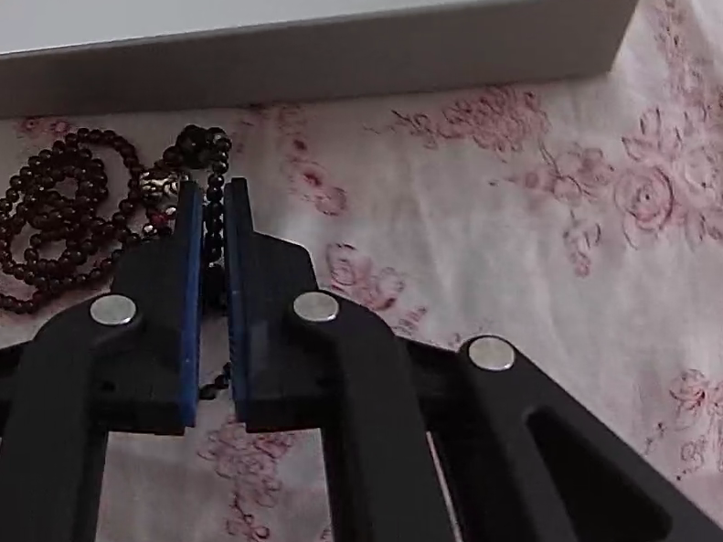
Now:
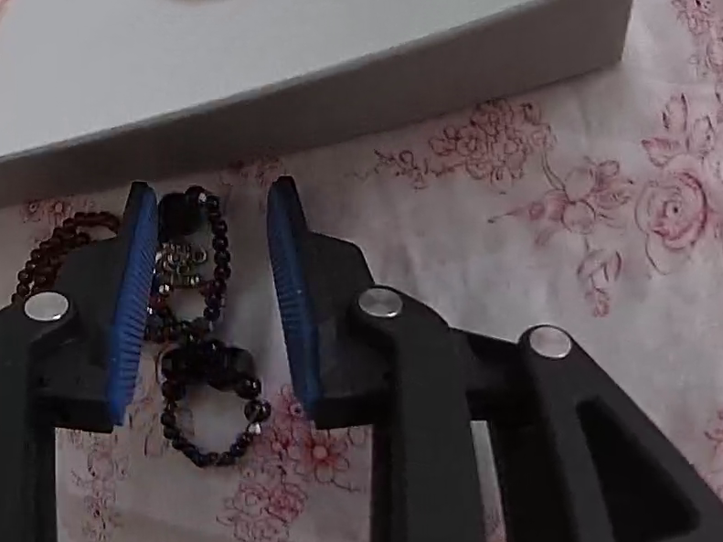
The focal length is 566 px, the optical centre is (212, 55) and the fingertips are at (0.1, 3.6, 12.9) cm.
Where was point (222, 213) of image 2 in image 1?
[233, 154]
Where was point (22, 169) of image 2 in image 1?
[27, 80]
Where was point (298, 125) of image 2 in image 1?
[322, 75]
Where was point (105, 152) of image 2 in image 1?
[126, 71]
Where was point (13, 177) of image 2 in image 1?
[14, 90]
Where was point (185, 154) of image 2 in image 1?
[208, 89]
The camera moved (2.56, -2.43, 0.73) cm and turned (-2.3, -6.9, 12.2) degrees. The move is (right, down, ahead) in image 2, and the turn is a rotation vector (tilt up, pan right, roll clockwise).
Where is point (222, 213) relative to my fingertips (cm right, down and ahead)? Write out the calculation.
Match in image 1: (233, 154)
Lens distortion: small
Without the rotation = (233, 154) rotated by (2.3, 6.9, -12.2) degrees = (319, 118)
Disparity in x = 319 - 222 = 97 px
Pixels from centre = 319 - 212 = 107 px
Depth = (focal length * move right - pixels from centre * move ahead) / disparity = (566 * 2.56 - 107 * 0.73) / 97 = (1448.96 - 78.11) / 97 = 1370.85 / 97 = 14.1 cm
Right of the camera = (x - centre x) * depth / focal length = (222 - 212) * 14.1 / 566 = 0.2 cm
Down from the camera = (y - centre y) * depth / focal length = (213 - 55) * 14.1 / 566 = 3.9 cm
Offset = (right, down, depth) - fingertips = (0.2, 3.9, 14.1) - (0.1, 3.6, 12.9) = (0.1, 0.3, 1.2) cm
Between the fingers? maybe
